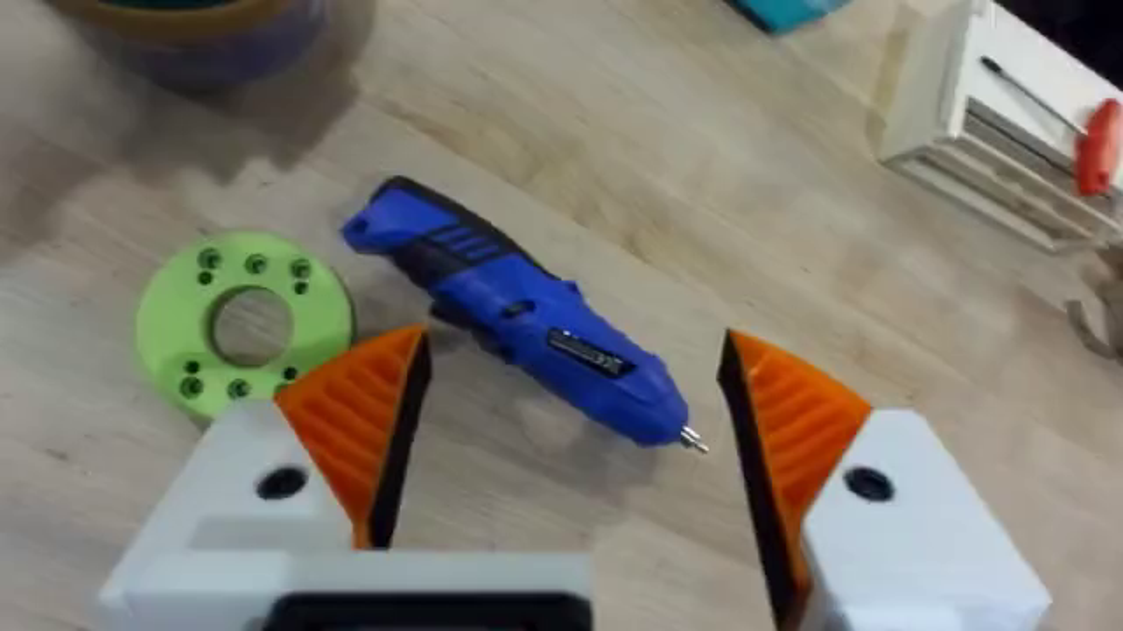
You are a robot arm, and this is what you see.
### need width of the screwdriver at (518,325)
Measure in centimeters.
5.1 cm

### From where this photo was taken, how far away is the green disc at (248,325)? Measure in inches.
12.3 in

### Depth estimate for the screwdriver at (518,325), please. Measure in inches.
12.3 in

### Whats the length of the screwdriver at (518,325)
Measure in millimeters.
230 mm

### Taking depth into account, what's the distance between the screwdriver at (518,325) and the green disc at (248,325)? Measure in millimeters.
132 mm

